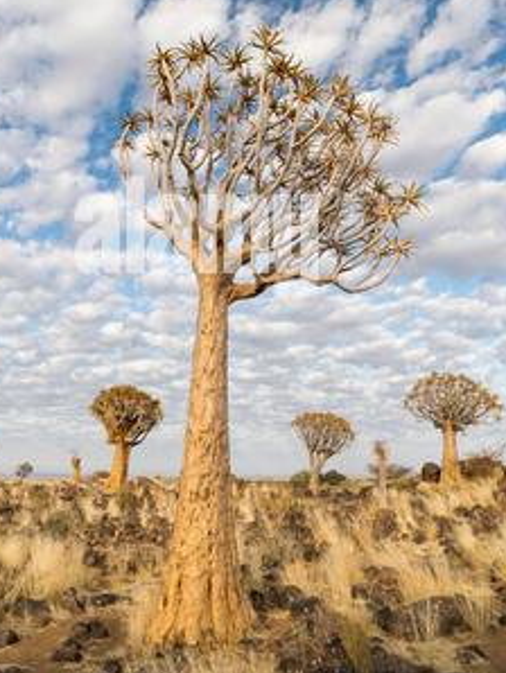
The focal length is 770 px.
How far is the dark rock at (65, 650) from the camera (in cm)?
698.4
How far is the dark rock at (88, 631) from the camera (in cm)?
772.7
